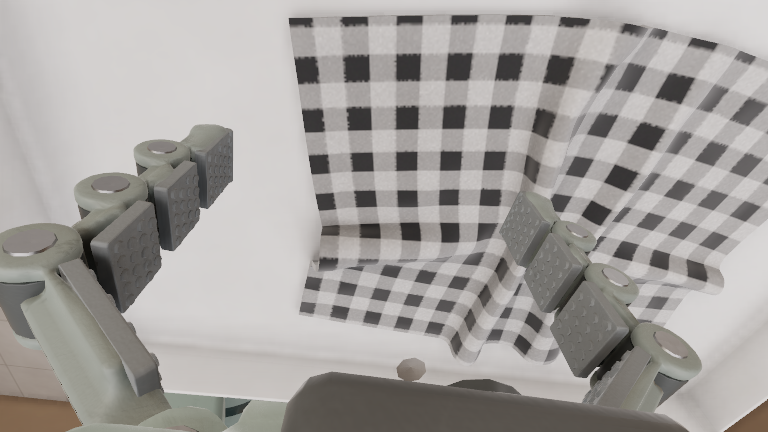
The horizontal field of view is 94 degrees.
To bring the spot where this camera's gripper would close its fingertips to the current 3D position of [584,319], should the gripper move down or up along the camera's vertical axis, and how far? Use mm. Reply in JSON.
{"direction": "down", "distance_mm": 43}

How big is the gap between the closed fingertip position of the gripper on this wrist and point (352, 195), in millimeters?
93

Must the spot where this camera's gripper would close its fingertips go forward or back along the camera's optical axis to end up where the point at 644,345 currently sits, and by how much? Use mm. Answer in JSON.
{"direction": "back", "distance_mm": 61}

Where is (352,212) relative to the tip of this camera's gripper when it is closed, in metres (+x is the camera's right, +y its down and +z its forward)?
(-0.019, 0.011, 0.098)

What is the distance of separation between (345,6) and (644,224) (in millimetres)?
245

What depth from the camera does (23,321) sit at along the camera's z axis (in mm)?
71

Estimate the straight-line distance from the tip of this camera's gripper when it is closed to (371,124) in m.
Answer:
0.08

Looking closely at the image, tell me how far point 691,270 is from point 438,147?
21.6 cm

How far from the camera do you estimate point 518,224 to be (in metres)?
0.15

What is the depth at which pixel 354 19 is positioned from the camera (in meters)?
0.18

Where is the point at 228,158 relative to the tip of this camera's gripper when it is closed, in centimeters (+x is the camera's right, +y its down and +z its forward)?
(-5.7, -0.9, -1.3)

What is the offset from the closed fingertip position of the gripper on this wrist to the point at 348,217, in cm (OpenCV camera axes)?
(-2.2, 1.4, 10.0)

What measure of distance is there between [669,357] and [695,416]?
0.40 m

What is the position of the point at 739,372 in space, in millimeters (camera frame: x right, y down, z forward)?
(324, 143, 327)

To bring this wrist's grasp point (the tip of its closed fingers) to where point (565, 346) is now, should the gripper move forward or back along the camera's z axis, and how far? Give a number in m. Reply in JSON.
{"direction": "back", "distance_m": 0.041}

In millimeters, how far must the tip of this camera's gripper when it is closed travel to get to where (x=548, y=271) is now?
72

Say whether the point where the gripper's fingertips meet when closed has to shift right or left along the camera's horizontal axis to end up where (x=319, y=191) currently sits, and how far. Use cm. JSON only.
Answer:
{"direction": "left", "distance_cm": 4.0}

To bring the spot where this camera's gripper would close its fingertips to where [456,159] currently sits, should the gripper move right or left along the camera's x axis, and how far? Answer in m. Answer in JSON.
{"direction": "right", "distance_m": 0.048}

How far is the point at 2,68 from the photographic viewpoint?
0.20 metres

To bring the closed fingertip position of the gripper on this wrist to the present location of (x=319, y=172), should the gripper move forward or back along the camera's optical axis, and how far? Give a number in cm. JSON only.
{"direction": "forward", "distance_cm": 8.0}
